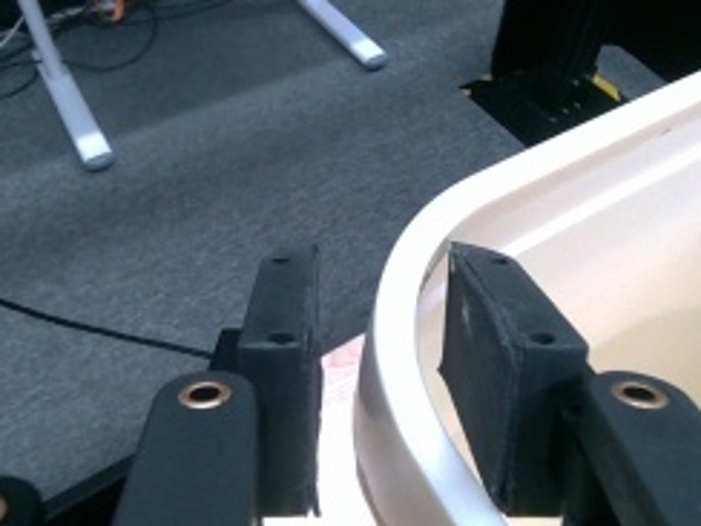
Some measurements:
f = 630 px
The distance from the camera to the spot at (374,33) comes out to 1.74 m.
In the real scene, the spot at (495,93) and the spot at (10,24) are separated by 1.26 m, point to point.
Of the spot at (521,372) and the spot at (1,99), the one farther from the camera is the spot at (1,99).
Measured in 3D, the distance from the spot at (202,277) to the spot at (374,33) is 0.92 m.
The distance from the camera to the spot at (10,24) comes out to 1.58 m.
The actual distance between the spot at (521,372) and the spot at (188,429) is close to 0.04 m.
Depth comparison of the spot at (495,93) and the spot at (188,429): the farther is the spot at (495,93).
